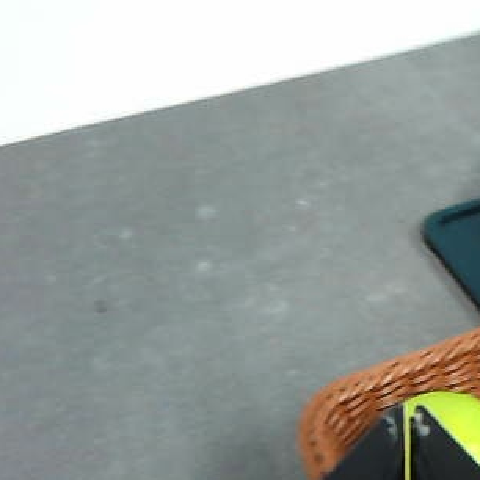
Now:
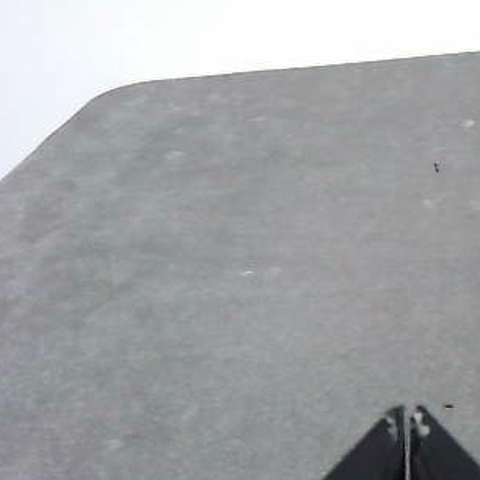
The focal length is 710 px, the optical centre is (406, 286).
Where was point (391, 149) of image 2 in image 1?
[48, 287]
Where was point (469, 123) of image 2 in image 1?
[127, 233]
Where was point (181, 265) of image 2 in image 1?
out of view
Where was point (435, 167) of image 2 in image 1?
[99, 306]
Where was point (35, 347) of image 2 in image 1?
out of view
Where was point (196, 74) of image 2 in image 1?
out of view
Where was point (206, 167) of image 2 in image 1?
out of view
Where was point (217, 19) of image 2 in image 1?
out of view
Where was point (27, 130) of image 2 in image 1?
out of view
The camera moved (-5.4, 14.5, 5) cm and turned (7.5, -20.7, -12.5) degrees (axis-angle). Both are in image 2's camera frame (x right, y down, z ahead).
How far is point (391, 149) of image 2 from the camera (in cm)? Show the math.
Match in image 1: (48, 287)
Lens distortion: small
Without the rotation = (48, 287) rotated by (-7.5, 20.7, 12.5) degrees = (326, 332)
Parallax in y = 332 - 149 = 183 px
Pixels from centre = 332 - 286 = 46 px
Depth = (focal length * move down - pixels from centre * move ahead) / parallax = (710 * 14.5 - 46 * 5) / 183 = (10295 - 230) / 183 = 10065 / 183 = 55.0 cm
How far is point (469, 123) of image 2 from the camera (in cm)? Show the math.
Match in image 1: (127, 233)
Lens distortion: small
Without the rotation = (127, 233) rotated by (-7.5, 20.7, 12.5) degrees = (402, 299)
Parallax in y = 299 - 123 = 176 px
Pixels from centre = 299 - 286 = 13 px
Depth = (focal length * move down - pixels from centre * move ahead) / parallax = (710 * 14.5 - 13 * 5) / 176 = (10295 - 65) / 176 = 10230 / 176 = 58.1 cm
